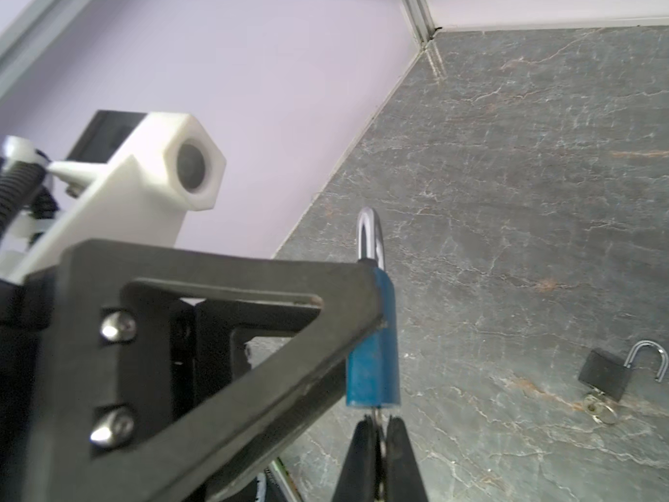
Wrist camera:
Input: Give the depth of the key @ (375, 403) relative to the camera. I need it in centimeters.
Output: 8.3 centimeters
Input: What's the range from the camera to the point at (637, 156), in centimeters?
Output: 32.1 centimeters
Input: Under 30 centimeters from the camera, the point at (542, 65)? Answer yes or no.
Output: no
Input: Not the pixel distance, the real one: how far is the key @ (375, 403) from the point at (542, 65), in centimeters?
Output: 56.2 centimeters
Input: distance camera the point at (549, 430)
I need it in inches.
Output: 10.7 inches
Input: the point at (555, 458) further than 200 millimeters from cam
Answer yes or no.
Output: yes
